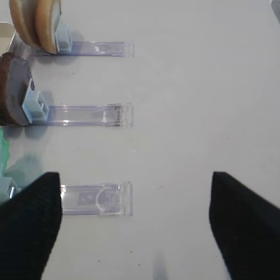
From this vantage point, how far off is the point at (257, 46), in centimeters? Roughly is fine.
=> 50 cm
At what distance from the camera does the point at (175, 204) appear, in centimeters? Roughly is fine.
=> 33 cm
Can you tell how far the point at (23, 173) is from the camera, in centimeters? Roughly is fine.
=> 36 cm
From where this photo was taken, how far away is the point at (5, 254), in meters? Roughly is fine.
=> 0.07 m
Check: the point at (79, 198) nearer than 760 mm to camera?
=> yes
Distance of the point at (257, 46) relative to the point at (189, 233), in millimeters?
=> 353 mm
